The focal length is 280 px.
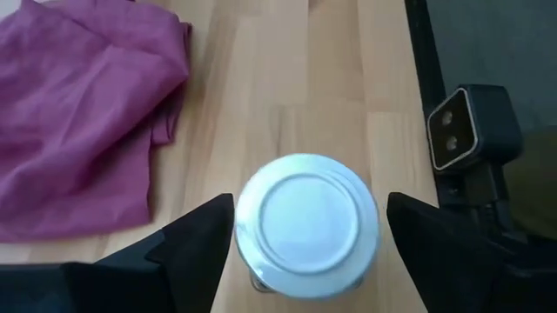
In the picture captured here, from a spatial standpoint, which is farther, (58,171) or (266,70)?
(266,70)

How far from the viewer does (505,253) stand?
0.060 m

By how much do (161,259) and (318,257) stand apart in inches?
1.73

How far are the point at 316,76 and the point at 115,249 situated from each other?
0.652 ft

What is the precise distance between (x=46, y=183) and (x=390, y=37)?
0.942ft

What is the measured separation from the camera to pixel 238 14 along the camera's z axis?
27.0 cm

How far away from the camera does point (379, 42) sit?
9.78 inches

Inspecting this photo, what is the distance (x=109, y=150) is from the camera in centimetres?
20.1

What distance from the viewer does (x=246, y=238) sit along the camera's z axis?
0.280 feet

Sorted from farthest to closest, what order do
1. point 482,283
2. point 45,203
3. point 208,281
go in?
point 45,203, point 208,281, point 482,283

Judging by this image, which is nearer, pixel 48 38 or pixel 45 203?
pixel 45 203

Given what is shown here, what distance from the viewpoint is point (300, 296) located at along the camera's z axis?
0.264 ft

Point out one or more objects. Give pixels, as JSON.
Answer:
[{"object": "white-lidded glass spice jar", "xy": [306, 221]}]

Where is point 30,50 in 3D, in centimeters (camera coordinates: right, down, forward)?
(-20.2, -8.8, 22.5)

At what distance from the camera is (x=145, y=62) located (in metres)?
0.203

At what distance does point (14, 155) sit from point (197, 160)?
132mm

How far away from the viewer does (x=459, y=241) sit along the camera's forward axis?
6.8 cm

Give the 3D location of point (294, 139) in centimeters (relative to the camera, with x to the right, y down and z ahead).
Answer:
(1.0, -1.5, 21.5)
